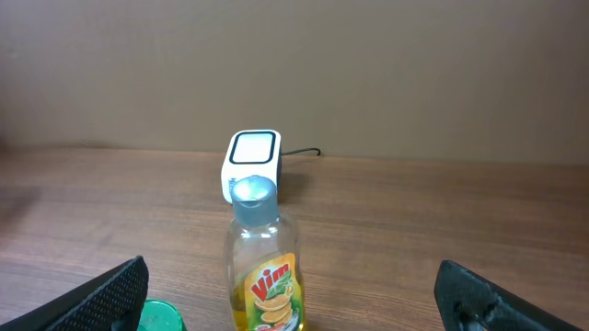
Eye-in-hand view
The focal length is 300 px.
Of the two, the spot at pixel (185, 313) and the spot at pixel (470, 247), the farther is the spot at pixel (470, 247).
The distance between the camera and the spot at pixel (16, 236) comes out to 44.9 cm.
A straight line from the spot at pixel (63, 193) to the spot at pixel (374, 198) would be 57.8 cm long.
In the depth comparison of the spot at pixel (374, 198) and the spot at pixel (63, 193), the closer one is the spot at pixel (374, 198).
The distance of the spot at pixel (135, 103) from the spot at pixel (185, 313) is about 56.8 cm.
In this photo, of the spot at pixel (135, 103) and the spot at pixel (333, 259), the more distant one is the spot at pixel (135, 103).
